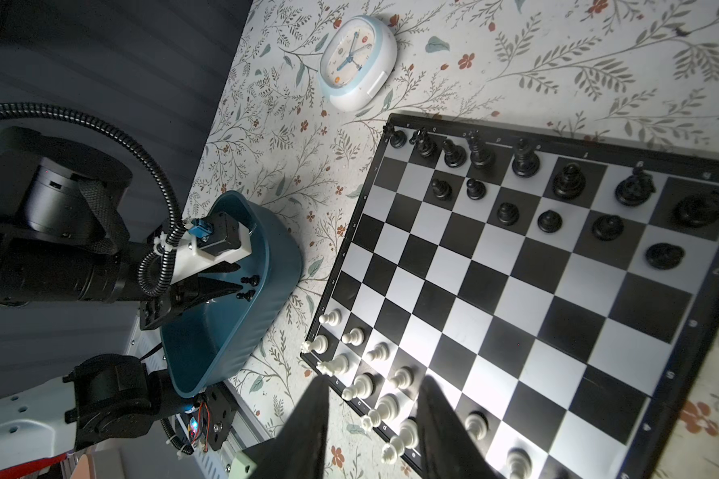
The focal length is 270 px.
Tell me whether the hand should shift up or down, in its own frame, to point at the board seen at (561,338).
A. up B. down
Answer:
B
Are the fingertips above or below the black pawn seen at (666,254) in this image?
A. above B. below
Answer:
B
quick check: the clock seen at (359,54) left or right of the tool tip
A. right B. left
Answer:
B
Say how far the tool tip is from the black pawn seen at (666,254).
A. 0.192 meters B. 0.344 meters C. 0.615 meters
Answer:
A
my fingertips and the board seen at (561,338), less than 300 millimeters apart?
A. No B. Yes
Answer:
B
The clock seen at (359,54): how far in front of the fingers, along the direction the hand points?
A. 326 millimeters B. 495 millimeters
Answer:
A
